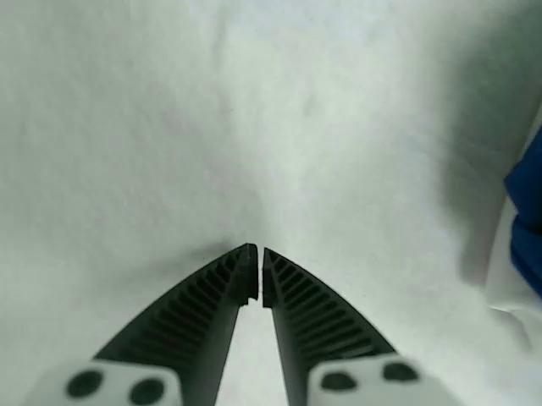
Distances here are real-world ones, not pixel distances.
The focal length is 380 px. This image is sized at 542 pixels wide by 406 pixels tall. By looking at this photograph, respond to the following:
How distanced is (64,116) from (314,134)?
0.250 ft

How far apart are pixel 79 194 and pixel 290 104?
0.07 m

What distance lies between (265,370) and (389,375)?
0.219 ft

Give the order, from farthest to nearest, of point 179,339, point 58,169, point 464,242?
point 464,242 → point 58,169 → point 179,339

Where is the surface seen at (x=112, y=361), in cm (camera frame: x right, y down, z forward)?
(-3.5, 3.3, 8.1)

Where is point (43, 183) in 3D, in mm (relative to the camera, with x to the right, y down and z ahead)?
(-70, -6, 114)

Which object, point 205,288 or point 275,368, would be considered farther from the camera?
point 275,368

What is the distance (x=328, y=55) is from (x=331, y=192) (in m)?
0.04

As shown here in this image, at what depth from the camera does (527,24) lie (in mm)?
135

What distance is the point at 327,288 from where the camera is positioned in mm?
104

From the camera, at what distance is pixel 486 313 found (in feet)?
0.47

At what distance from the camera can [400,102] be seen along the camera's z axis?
0.13 metres

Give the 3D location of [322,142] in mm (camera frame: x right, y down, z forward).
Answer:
(14, -20, 127)

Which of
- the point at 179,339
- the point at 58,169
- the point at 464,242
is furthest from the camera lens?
the point at 464,242

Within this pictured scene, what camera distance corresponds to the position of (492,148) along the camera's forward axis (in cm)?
13.7

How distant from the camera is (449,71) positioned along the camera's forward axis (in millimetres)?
132

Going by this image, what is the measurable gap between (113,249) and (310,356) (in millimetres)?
71

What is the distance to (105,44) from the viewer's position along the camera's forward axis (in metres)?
0.11

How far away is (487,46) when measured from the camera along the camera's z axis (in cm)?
13.3

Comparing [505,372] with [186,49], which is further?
[505,372]

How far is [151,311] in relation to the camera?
95 millimetres

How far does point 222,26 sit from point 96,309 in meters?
0.10

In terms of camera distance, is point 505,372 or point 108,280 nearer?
point 108,280
